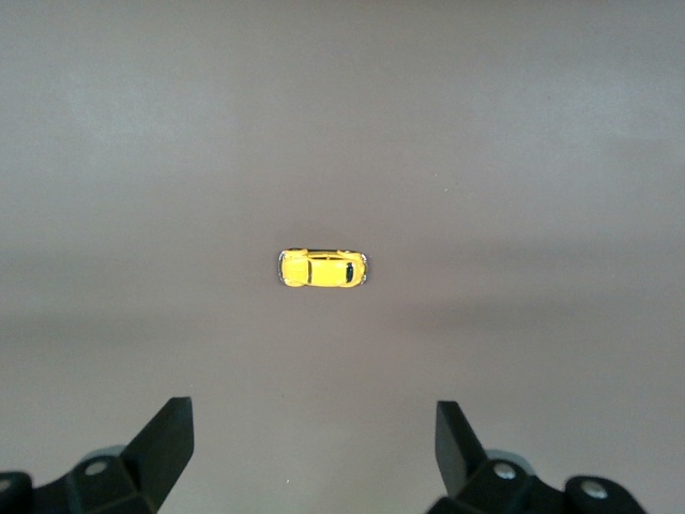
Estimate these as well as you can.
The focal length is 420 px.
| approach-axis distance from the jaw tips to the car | 35.0 cm. |
